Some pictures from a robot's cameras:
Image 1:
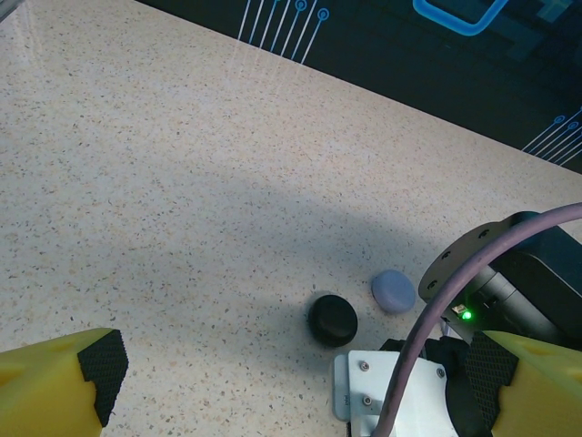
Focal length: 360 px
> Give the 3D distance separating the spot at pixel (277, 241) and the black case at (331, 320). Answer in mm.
100
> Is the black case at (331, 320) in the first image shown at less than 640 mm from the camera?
Yep
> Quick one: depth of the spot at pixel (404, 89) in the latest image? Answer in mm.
636
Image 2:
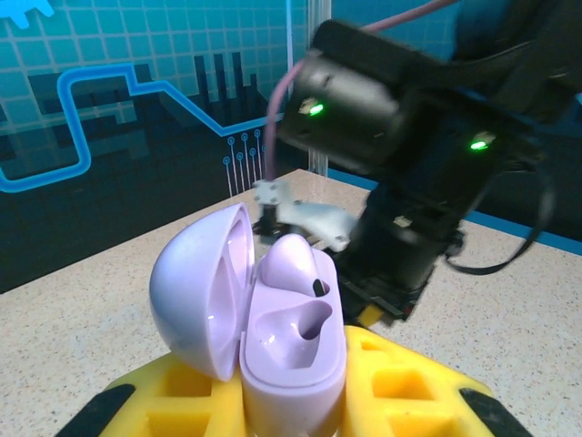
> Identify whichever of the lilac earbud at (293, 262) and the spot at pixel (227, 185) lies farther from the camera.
spot at pixel (227, 185)
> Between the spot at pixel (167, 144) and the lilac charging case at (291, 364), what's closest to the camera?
lilac charging case at (291, 364)
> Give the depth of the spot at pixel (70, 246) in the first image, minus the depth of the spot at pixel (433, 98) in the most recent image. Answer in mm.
121
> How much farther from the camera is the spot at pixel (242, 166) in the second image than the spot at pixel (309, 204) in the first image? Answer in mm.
372
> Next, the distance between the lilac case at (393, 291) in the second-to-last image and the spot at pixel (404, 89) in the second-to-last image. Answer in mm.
416
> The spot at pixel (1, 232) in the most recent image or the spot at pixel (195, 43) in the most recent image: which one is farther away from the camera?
spot at pixel (195, 43) in the most recent image
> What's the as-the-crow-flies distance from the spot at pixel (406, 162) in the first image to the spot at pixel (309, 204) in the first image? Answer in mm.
212
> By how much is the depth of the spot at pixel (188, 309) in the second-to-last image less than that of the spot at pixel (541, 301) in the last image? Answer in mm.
170
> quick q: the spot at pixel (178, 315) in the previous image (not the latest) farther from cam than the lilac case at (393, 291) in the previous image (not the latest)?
Nope
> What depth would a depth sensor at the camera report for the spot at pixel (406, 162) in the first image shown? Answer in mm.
551
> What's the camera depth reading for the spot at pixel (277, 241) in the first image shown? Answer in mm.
380
